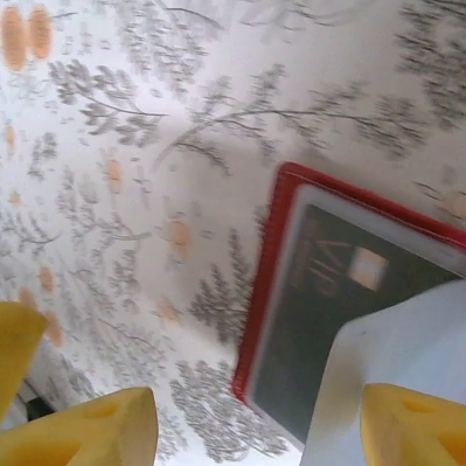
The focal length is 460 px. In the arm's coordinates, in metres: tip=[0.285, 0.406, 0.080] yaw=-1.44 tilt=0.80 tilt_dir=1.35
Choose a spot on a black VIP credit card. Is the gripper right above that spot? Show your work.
Black VIP credit card: at (347, 273)
Going straight down, the gripper lands at: (384, 330)
Gap right in the image ~ -0.014 m
Gap up in the image ~ 0.014 m
Image right, in the arm's axes = (cos(yaw), sin(yaw)) = (cos(-1.44), sin(-1.44)) = (0.130, -0.991)
Image up, in the arm's axes = (-sin(yaw), cos(yaw)) = (0.991, 0.130)
Move = gap right * image right + gap up * image up = -0.014 * (0.130, -0.991) + 0.014 * (0.991, 0.130) = (0.012, 0.016) m
Goal = tip + move = (0.285, 0.406) + (0.012, 0.016) = (0.297, 0.422) m
Length of the move = sqrt(0.012**2 + 0.016**2) = 0.02000 m
Lined up (within 0.02 m)? 0.02000 >= 0.02, so no
